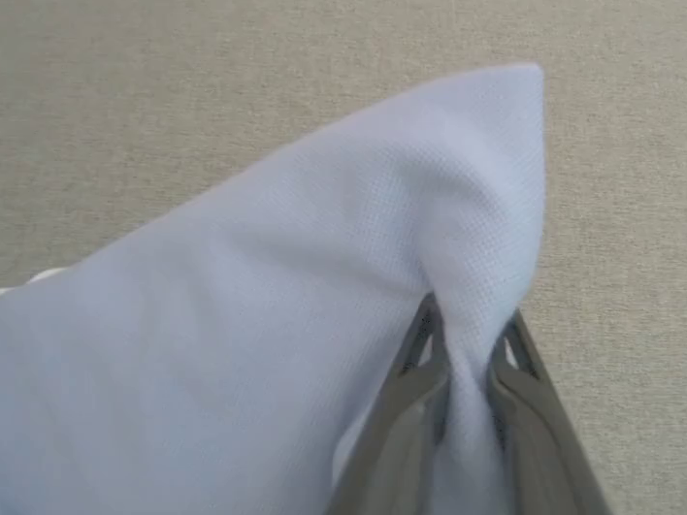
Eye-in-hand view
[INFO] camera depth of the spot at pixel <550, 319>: 0.200 m
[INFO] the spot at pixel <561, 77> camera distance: 0.254 m
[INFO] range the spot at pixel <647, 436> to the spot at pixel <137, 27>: 0.339 m
